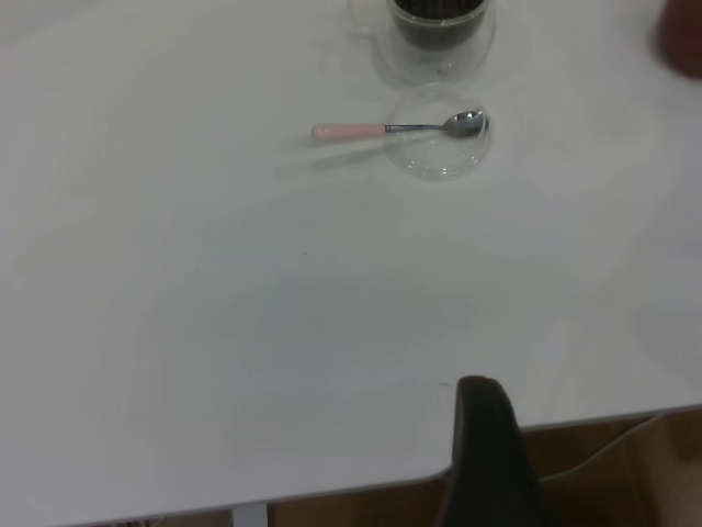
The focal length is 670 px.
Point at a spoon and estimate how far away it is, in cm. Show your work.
Location: (464, 125)
Opposite edges: (314, 137), (488, 122)
Size in the image = sqrt((488 - 314)**2 + (137 - 122)**2) = 175 px
Physical size ~ 14.2 cm
Distance = focal length * physical size / size in the image = 670 * 14.2 / 175 = 54.4 cm
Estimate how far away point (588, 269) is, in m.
0.494
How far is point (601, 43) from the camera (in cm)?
58.7
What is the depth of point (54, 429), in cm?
46.8
